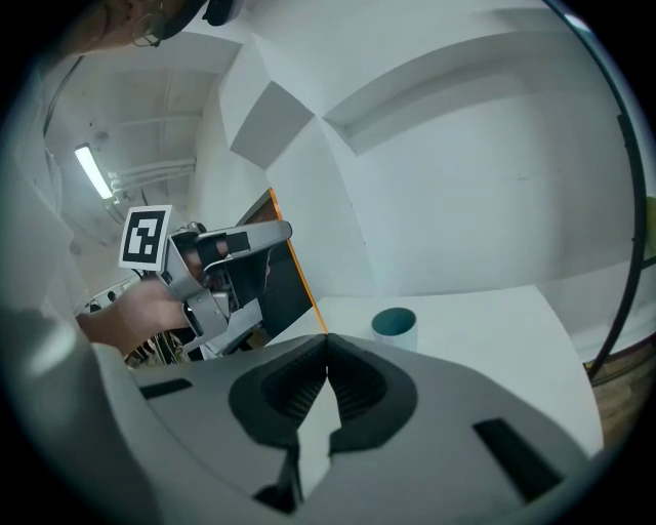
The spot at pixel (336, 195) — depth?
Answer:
522 millimetres.
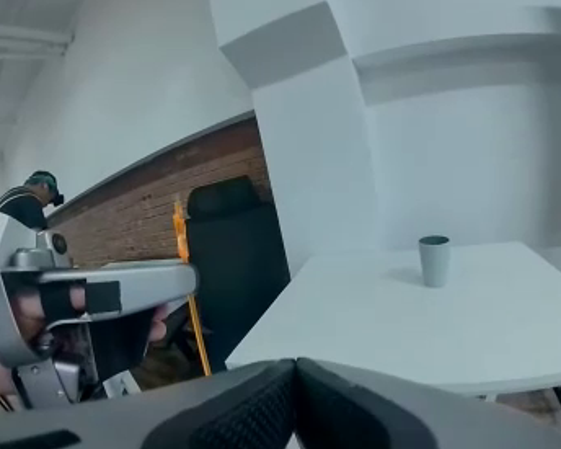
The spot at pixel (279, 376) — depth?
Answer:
88 millimetres.
